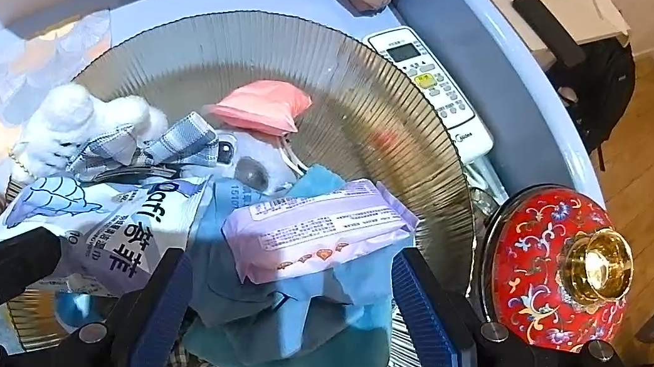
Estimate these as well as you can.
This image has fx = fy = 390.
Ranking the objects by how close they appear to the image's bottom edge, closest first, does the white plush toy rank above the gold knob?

no

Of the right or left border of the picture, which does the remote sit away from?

left

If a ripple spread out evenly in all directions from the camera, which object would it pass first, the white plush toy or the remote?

the white plush toy

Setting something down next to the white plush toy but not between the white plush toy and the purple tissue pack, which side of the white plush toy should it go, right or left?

left

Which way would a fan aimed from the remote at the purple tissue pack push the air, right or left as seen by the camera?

left

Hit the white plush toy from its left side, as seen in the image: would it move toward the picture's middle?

yes

